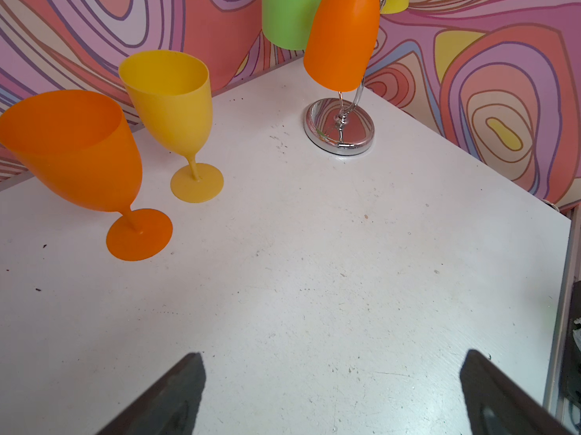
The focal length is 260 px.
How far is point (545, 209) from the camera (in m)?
0.54
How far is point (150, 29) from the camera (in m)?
0.42
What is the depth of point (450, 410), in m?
0.31
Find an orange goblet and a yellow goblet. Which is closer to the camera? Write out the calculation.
Orange goblet: pixel (64, 130), depth ~ 24.7 cm
Yellow goblet: pixel (167, 78), depth ~ 31.1 cm
Compare the depths: 24.7 < 31.1
Closer: orange goblet
